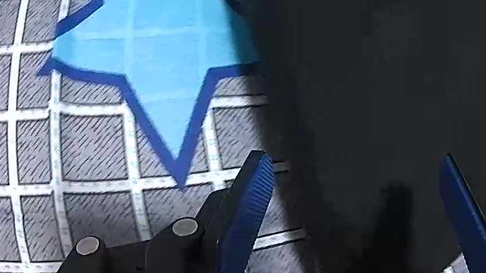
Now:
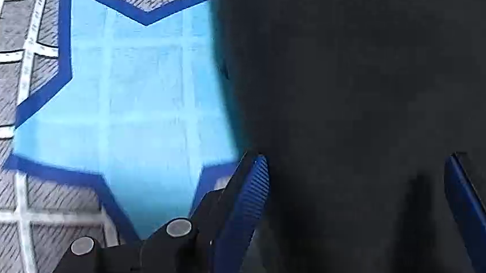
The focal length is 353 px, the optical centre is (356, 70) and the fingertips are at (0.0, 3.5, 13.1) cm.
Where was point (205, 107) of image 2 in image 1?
[213, 25]
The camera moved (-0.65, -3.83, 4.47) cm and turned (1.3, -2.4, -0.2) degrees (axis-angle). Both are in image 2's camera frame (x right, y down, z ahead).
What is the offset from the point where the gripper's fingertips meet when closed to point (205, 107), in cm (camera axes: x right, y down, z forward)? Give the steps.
In image 1: (213, 25)
Lens distortion: noticeable, but triangulation still works here
With the camera's turn undone = (213, 25) rotated by (-1.3, 2.4, 0.2) degrees = (230, 33)
Parallax in y = 33 - 107 = -74 px
Pixels from centre = 33 - 70 = -37 px
Depth = (focal length · move down - pixels from centre · move ahead) / parallax = (353 · (-3.83) - (-37) · 4.47) / (-74) = (-1351.99 - (-165.39)) / (-74) = -1186.6 / (-74) = 16.0 cm
Right of the camera ≈ -7.3 cm
Down from the camera ≈ 1.8 cm
From the fingertips = (right, down, depth) - fingertips = (-7.3, 1.8, 16.0) - (0.0, 3.5, 13.1) = (-7.3, -1.7, 2.9) cm
Between the fingers? no
